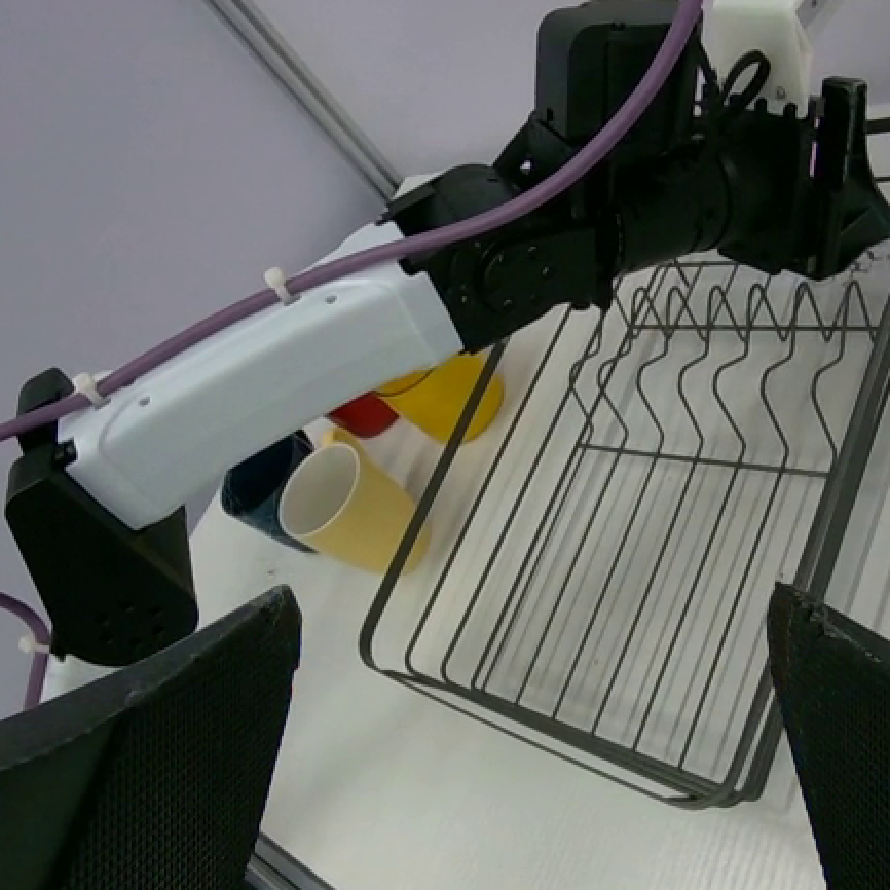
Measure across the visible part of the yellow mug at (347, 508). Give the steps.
True size ≈ 7.5 cm
Opposite edges: (319, 552), (375, 468)
Size in pixels = √((375 − 319)² + (552 − 468)²) = 101 px
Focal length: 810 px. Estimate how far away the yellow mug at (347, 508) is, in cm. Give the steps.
Depth = focal length × true size ÷ size in pixels = 810 × 7.5 ÷ 101 = 60.1 cm
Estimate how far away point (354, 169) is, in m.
1.014
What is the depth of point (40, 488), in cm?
33.6
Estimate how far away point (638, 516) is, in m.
0.557
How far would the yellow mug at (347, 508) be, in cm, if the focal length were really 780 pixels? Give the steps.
Depth = focal length × true size ÷ size in pixels = 780 × 7.5 ÷ 101 = 57.9 cm
